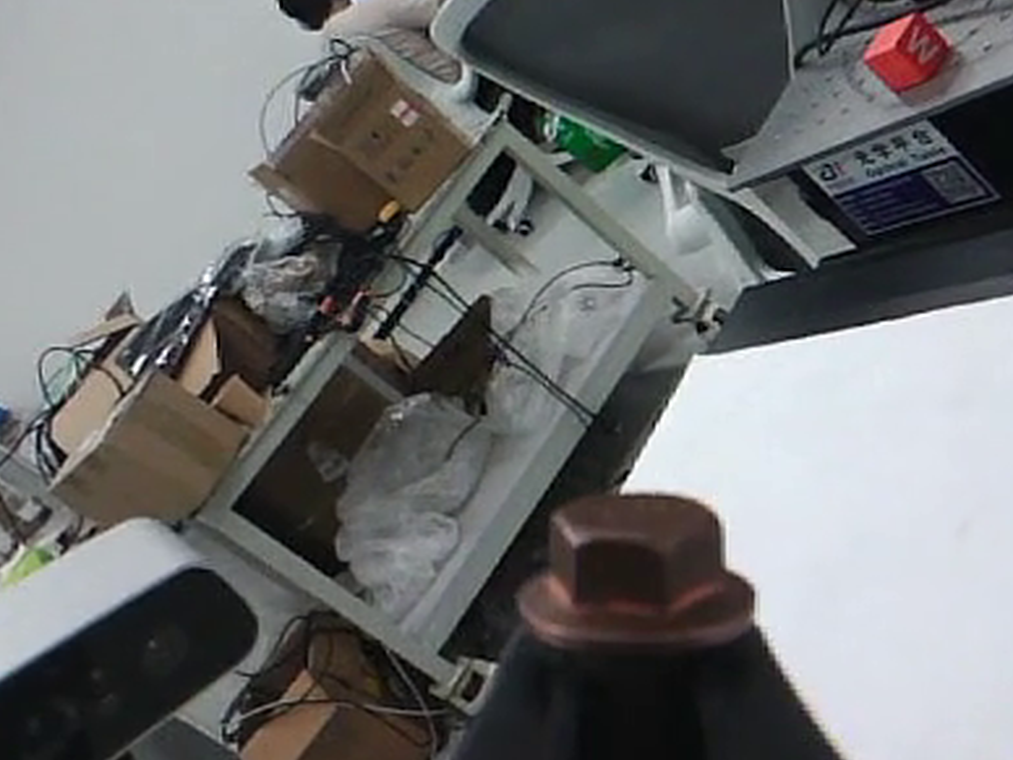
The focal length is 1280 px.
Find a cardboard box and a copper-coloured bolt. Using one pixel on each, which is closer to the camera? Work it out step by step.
Cardboard box: at (356, 756), depth ~ 208.4 cm
Copper-coloured bolt: at (640, 578), depth ~ 10.0 cm
Depths: 10.0 < 208.4
Answer: copper-coloured bolt
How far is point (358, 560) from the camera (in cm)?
231.2
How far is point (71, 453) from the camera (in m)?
2.194
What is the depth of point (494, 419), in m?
2.432
